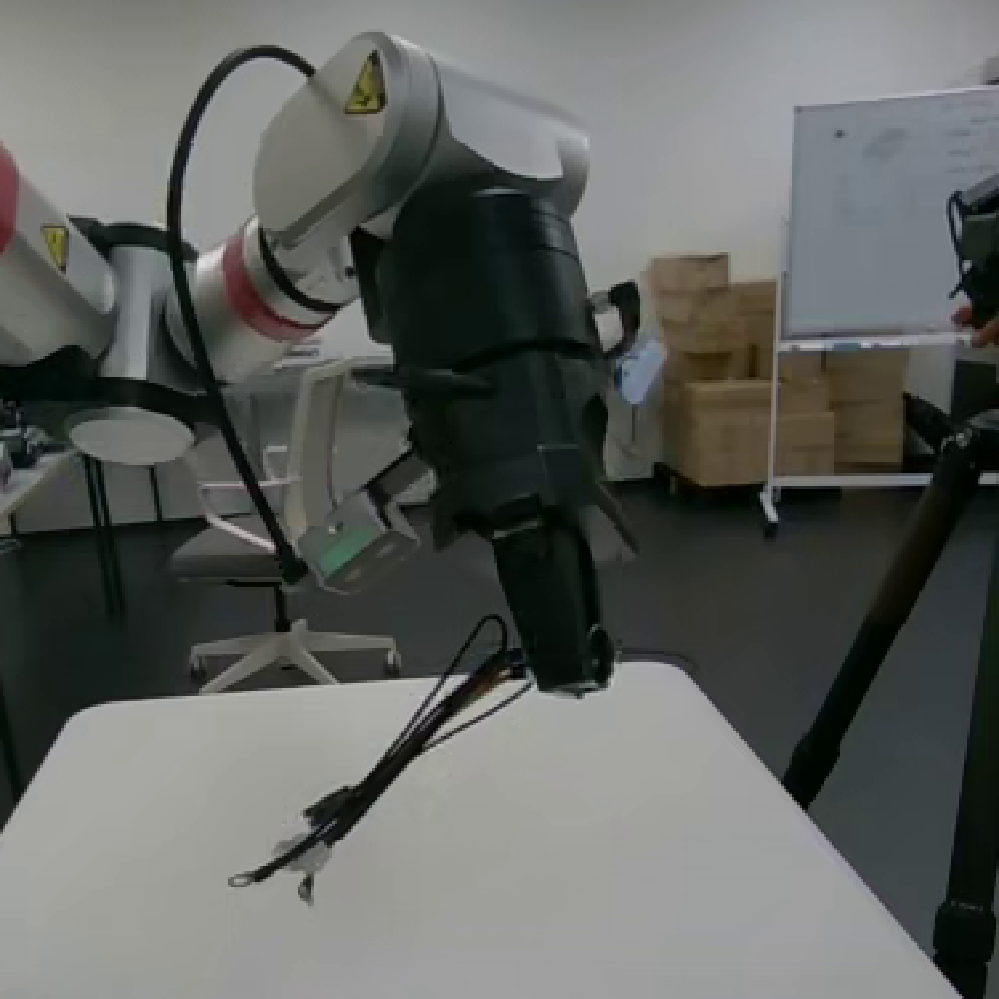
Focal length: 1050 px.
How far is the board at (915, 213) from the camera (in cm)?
413.9
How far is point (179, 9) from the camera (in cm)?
450.0
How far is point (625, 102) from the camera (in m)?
4.659
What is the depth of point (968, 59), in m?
4.646
